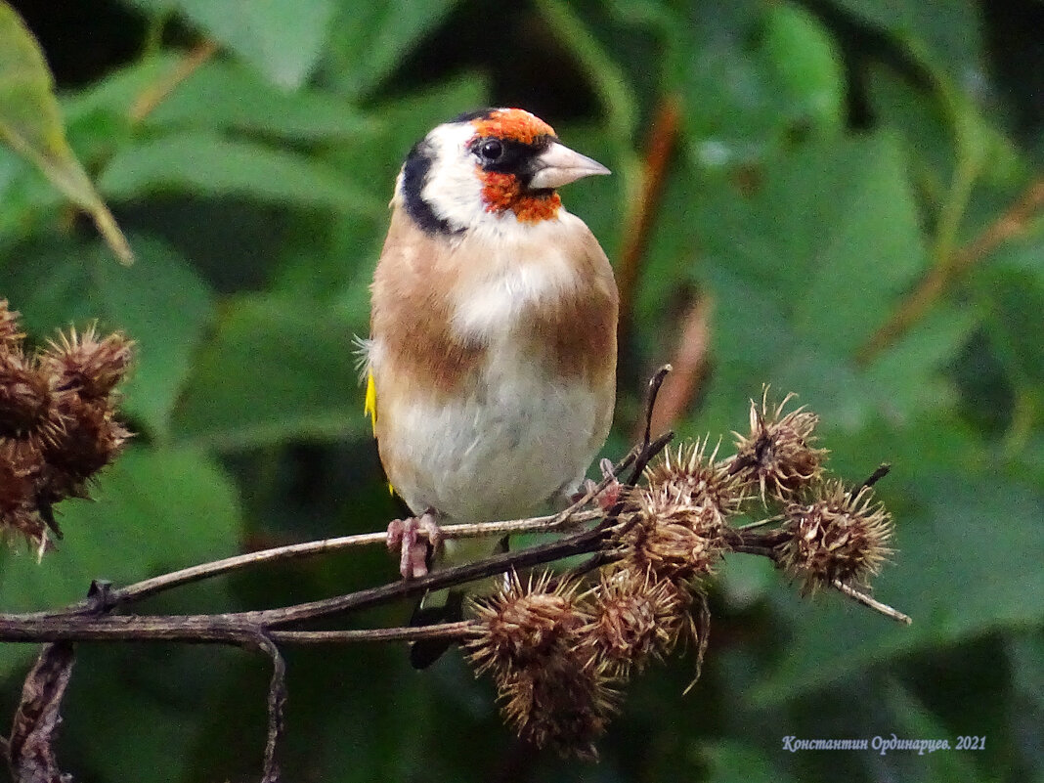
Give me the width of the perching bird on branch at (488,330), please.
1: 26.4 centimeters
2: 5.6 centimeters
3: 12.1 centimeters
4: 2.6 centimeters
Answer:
2
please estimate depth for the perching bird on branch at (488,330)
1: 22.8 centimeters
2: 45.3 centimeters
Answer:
2
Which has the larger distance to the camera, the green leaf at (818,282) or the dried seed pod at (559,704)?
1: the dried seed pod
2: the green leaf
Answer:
2
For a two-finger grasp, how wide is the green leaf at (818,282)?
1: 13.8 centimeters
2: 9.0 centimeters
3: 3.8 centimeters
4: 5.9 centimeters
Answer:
4
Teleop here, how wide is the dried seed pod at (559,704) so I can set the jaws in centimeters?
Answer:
1.9 centimeters
